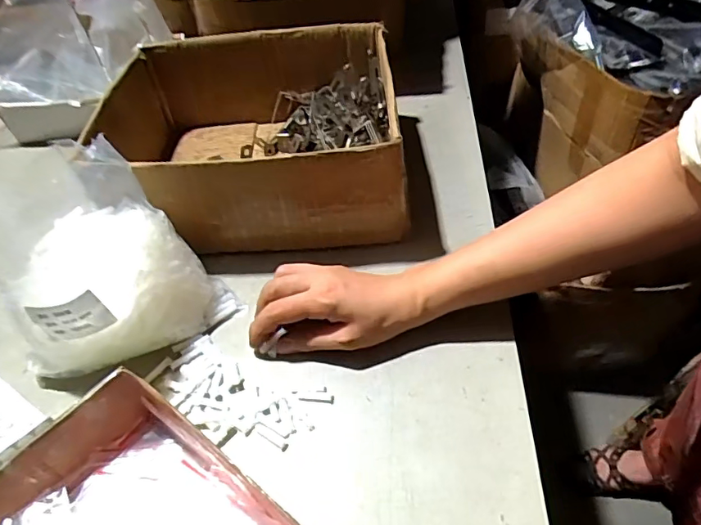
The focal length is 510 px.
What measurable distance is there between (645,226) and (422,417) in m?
0.219

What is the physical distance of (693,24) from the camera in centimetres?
77.1

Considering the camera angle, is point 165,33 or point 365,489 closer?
point 365,489

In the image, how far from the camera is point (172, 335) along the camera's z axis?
458 millimetres

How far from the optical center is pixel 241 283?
1.689ft

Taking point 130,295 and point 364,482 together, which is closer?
point 364,482

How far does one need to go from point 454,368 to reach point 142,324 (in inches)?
10.44

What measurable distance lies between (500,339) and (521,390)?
0.050m

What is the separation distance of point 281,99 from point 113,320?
390 millimetres

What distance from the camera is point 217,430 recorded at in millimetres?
410

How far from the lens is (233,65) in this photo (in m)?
0.650

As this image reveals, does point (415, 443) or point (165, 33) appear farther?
point (165, 33)

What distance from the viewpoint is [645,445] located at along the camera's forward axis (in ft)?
3.401

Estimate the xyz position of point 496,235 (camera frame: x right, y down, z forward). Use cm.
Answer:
(12.1, -2.2, 42.2)

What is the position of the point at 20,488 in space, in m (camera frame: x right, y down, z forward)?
(-0.223, 0.153, 0.344)

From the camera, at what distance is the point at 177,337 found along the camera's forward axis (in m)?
0.462

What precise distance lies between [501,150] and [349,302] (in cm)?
83.0

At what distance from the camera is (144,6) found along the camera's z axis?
671mm

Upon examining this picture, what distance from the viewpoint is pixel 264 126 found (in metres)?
0.699

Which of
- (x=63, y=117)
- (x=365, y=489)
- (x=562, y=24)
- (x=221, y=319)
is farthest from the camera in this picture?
(x=562, y=24)

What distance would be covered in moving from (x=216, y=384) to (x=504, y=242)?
0.890 ft

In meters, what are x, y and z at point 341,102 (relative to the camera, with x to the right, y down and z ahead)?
(-0.011, -0.201, 0.638)

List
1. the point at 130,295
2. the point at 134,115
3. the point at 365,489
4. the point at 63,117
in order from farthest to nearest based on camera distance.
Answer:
the point at 63,117 → the point at 134,115 → the point at 130,295 → the point at 365,489
